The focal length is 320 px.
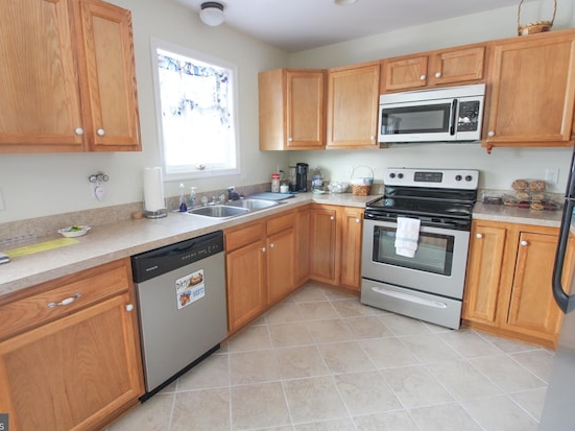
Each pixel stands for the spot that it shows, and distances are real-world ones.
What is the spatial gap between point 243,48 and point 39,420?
9.95 feet

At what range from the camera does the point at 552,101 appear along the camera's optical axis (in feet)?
7.36

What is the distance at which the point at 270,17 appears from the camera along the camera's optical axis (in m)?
2.62

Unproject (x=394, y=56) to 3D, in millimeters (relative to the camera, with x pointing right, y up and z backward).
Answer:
(969, 1443, -2928)

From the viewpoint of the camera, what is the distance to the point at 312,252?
3141mm

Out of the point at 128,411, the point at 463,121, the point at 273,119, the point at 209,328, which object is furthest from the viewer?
the point at 273,119

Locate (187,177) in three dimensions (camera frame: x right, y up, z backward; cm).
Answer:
(-82, 31, -252)

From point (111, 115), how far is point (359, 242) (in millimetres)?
2134

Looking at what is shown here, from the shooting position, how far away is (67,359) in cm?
132

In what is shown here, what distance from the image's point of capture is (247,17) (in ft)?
8.51

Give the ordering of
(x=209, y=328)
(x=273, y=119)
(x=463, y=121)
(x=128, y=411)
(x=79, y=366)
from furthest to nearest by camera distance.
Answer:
(x=273, y=119)
(x=463, y=121)
(x=209, y=328)
(x=128, y=411)
(x=79, y=366)

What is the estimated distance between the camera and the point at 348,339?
2.34 metres

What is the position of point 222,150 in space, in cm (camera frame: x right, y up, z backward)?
(-62, 61, -296)

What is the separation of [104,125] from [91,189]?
0.47 meters

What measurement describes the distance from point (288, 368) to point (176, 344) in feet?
2.35

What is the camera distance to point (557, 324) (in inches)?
85.2

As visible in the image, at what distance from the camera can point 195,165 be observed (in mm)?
2652

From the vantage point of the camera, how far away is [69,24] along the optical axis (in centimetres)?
146

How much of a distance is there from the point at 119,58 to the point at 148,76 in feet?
1.60

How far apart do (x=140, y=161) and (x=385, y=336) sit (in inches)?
86.1

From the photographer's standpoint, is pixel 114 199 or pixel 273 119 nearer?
pixel 114 199

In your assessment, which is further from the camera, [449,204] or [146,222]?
[449,204]

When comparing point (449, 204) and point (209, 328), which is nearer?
point (209, 328)
